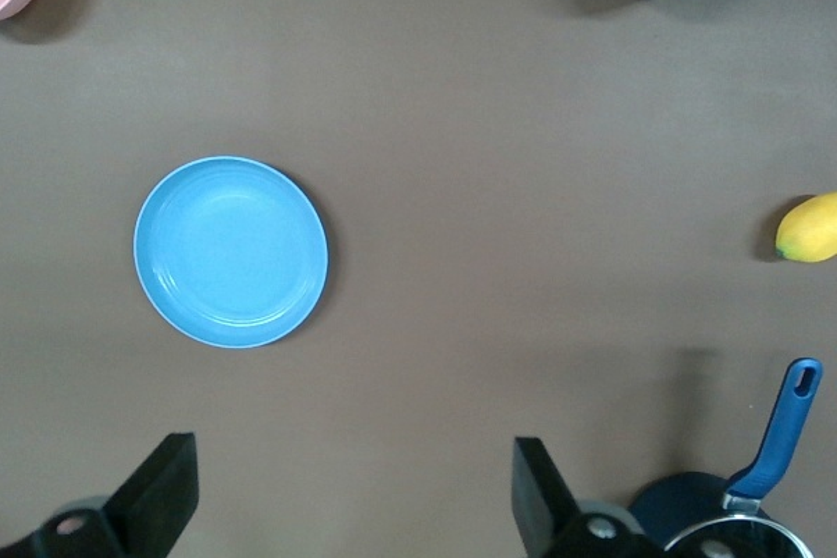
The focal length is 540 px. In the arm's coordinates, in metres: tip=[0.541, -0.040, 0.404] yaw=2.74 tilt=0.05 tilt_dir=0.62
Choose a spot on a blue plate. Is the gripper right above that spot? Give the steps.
Blue plate: pixel (230, 244)
Where the gripper would land: (392, 248)
Error right in the picture: about -0.169 m
Error up in the picture: about 0.009 m
Picture right, in the arm's axes = (cos(yaw), sin(yaw)) = (cos(2.74), sin(2.74)) = (-0.920, 0.391)
Picture up, in the arm's axes = (-sin(yaw), cos(yaw)) = (-0.391, -0.920)
Move = error right * picture right + error up * picture up = -0.169 * (-0.920, 0.391) + 0.009 * (-0.391, -0.920) = (0.152, -0.074) m
New position = tip + move = (0.541, -0.040) + (0.152, -0.074) = (0.693, -0.114) m
Distance to move = sqrt(0.152^2 + (-0.074)^2) = 0.169 m
Lined up (within 0.02 m)? 0.169 >= 0.02, so no
